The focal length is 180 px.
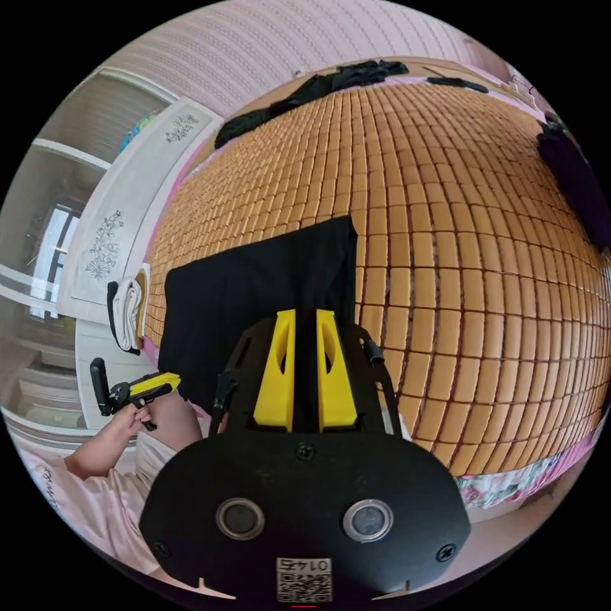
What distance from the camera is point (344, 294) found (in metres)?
0.166

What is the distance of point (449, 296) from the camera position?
124 millimetres

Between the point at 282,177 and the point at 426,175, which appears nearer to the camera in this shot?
the point at 426,175

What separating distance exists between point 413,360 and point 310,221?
0.647 feet

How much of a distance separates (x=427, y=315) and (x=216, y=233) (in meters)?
0.388

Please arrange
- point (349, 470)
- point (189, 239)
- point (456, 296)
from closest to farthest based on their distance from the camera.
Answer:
point (349, 470) → point (456, 296) → point (189, 239)

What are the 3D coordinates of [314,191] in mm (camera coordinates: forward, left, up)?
(223, -11, 175)

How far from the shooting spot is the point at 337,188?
206 mm

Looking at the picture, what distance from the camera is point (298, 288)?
18.3cm

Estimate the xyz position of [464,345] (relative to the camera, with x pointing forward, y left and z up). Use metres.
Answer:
(0.110, -0.129, -0.027)

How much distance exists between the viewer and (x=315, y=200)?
220 millimetres

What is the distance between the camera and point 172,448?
0.263 meters

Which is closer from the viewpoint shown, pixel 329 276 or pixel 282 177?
pixel 329 276

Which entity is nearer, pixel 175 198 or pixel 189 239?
pixel 189 239

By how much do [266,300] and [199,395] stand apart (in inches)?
8.53

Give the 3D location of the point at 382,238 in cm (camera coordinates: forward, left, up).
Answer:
(16.3, -7.7, 7.5)

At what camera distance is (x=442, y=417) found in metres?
0.107

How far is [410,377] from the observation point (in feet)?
0.425

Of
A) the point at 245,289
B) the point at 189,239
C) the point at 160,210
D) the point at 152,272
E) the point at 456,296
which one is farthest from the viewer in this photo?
the point at 160,210

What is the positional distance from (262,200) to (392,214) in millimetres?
227

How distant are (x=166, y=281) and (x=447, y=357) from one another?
525mm

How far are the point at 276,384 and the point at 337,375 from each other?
26 millimetres

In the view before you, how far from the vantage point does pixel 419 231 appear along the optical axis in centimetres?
14.4
